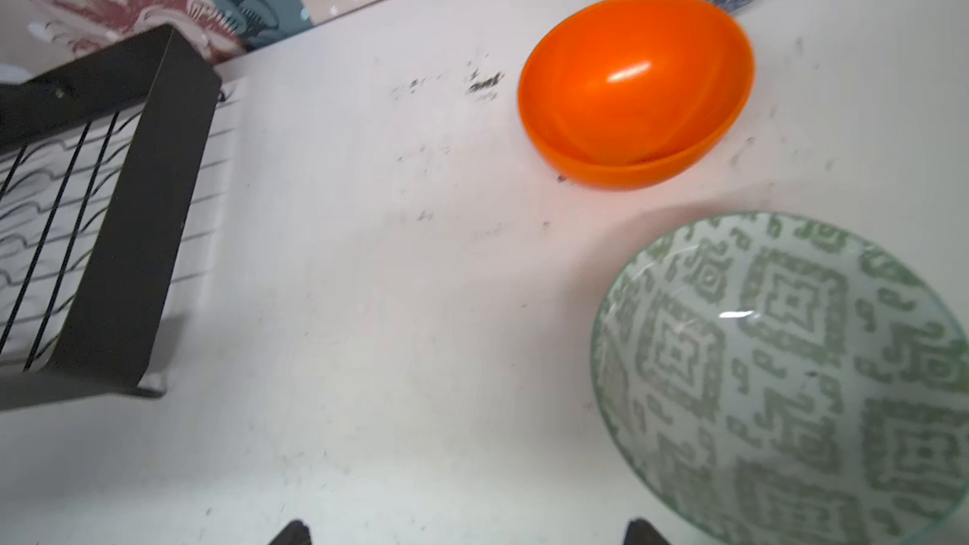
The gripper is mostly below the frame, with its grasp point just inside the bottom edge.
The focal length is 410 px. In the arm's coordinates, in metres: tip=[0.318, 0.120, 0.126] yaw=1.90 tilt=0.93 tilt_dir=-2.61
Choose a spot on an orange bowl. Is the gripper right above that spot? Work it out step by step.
Orange bowl: at (638, 77)
Going straight down, the gripper lands at: (532, 527)
Gap right in the image ≈ 0.078 m
Gap up in the image ≈ 0.220 m
Image right, in the arm's axes = (cos(yaw), sin(yaw)) = (cos(1.90), sin(1.90)) = (-0.323, 0.946)
Image up, in the arm's axes = (-sin(yaw), cos(yaw)) = (-0.946, -0.323)
Move = gap right × image right + gap up × image up = 0.078 × (-0.323, 0.946) + 0.220 × (-0.946, -0.323) = (-0.233, 0.003) m
Goal = tip + move = (0.318, 0.120) + (-0.233, 0.003) = (0.085, 0.123) m
Distance to move = √((-0.233)² + 0.003²) = 0.233 m
Lined up (within 0.02 m)? 0.233 ≥ 0.02, so no
